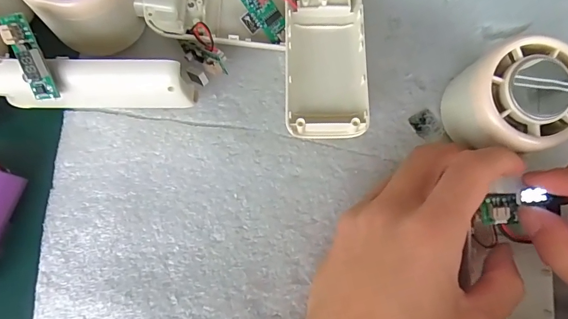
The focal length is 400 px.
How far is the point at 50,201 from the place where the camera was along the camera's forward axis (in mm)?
224

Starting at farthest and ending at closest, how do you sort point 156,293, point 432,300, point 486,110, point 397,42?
point 397,42 > point 156,293 > point 486,110 > point 432,300

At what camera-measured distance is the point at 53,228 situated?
8.68 inches

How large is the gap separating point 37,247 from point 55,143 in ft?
0.189

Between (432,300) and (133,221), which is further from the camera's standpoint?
(133,221)

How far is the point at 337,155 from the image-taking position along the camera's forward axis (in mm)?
231

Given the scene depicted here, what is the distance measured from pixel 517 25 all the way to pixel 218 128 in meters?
0.203

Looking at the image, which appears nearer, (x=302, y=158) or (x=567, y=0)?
(x=302, y=158)

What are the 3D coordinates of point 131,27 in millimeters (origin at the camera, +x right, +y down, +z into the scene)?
(-87, -76, 227)

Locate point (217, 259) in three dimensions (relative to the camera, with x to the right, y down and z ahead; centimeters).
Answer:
(-3.6, 5.5, 21.9)

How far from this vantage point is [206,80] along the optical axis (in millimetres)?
233

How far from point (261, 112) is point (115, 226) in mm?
103

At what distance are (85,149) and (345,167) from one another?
0.149 m

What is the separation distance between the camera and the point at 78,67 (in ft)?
0.638

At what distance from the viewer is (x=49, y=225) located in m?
0.221

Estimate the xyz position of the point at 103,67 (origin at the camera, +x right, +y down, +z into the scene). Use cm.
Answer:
(-8.8, -4.5, 19.5)

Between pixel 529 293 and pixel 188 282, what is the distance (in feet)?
0.596

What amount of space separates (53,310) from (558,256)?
252 millimetres

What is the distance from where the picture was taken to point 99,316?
21.4 centimetres

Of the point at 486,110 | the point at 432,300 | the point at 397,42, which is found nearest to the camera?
the point at 432,300

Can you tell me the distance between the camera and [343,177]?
228 millimetres

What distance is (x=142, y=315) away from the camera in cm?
21.3

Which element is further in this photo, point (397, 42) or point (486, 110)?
point (397, 42)
